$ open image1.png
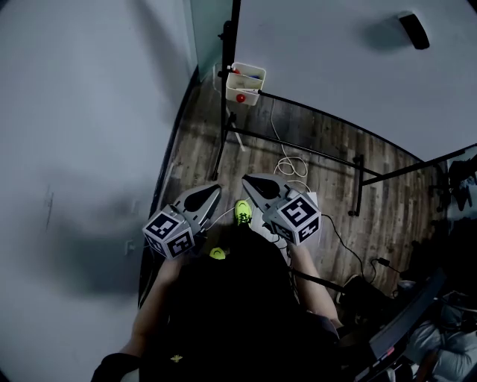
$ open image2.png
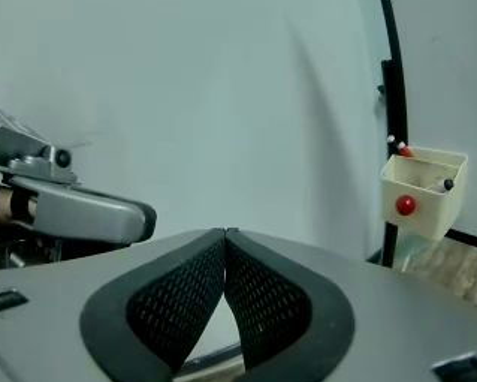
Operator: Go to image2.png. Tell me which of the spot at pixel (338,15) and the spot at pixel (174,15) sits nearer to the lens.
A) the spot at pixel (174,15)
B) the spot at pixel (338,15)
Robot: A) the spot at pixel (174,15)
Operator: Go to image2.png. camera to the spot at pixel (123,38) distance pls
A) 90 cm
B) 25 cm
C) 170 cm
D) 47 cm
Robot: D) 47 cm
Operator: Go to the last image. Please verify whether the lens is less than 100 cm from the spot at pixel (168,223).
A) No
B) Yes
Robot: B) Yes
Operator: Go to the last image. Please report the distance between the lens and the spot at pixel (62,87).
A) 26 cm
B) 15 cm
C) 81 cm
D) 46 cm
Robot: D) 46 cm
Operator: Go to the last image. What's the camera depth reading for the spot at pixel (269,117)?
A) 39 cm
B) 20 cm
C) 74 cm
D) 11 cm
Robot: C) 74 cm
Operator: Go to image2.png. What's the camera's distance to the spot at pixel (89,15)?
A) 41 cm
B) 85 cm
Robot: A) 41 cm
